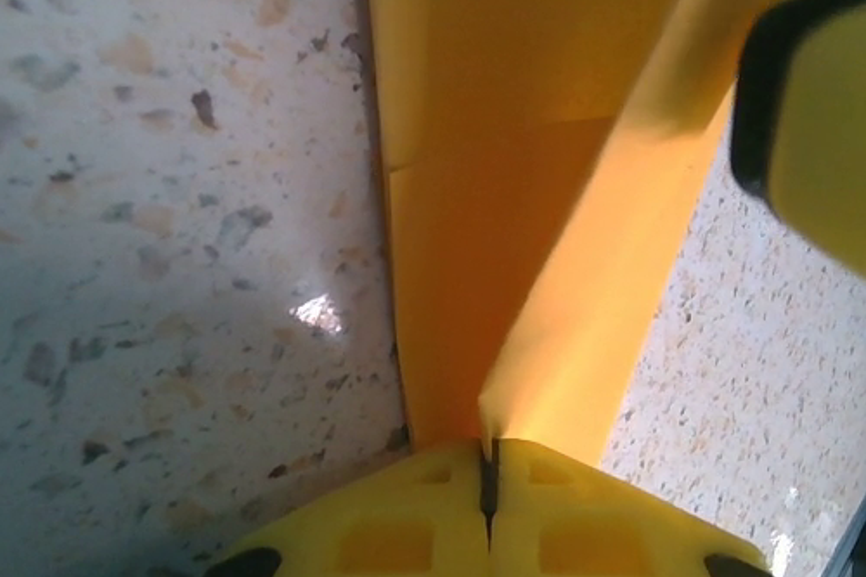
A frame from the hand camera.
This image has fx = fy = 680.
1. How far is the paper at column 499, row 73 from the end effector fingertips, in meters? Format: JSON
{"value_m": 0.054}
